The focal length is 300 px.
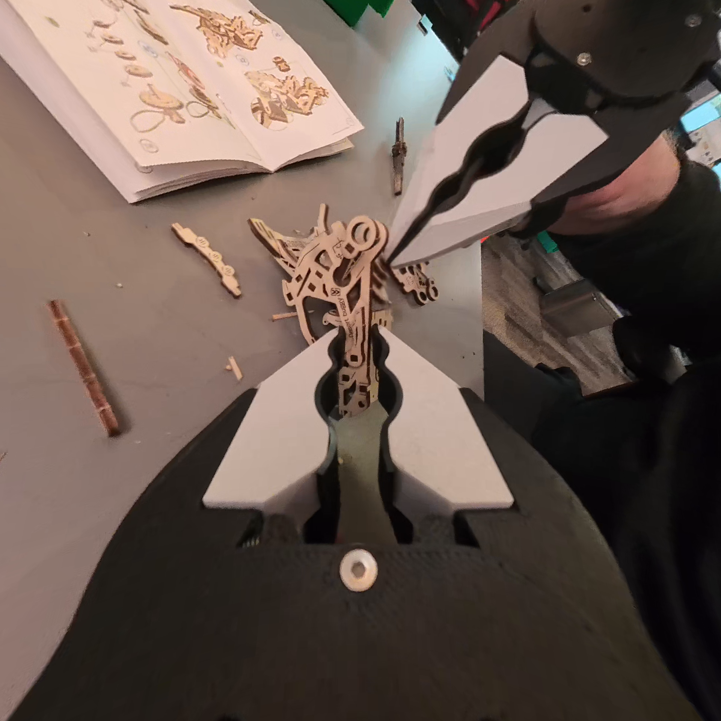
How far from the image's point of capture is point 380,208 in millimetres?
248

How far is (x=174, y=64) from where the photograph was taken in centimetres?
15.7

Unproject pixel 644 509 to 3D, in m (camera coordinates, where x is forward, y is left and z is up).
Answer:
(0.180, -0.169, -0.088)

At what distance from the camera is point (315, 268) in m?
0.145

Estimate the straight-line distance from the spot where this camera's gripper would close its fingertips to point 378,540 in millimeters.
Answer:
110

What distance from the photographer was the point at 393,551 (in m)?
0.052

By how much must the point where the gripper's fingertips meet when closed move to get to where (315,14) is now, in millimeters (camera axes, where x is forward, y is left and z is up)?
(128, 42, 304)

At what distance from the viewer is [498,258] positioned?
2.140 m

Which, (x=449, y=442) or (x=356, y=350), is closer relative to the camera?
(x=449, y=442)

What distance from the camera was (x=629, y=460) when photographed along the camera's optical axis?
20.5cm

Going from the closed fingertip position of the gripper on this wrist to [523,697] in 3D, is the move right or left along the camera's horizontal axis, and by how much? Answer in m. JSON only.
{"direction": "right", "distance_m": 0.020}

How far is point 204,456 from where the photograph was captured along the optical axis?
0.073 metres

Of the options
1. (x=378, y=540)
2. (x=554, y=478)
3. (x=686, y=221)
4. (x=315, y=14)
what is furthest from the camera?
(x=315, y=14)

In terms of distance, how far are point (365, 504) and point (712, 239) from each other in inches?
11.59

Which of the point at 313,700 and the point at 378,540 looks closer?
the point at 313,700

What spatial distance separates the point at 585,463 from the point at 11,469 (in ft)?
1.014

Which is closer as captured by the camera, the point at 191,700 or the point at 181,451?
the point at 191,700

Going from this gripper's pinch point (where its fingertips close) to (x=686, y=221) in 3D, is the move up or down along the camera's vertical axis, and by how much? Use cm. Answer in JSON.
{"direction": "up", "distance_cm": 7.8}

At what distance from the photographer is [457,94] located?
138 millimetres

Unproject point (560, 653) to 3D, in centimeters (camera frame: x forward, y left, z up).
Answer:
(4.1, -2.7, -4.0)

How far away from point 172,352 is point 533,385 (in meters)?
0.333

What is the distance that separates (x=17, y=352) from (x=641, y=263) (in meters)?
0.359

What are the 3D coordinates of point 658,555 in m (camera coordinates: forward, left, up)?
(0.166, -0.163, -0.107)

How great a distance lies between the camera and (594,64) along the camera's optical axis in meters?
0.126

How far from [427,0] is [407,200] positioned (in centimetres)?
219.5

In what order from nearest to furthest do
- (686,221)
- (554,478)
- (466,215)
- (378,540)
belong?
1. (554,478)
2. (466,215)
3. (378,540)
4. (686,221)
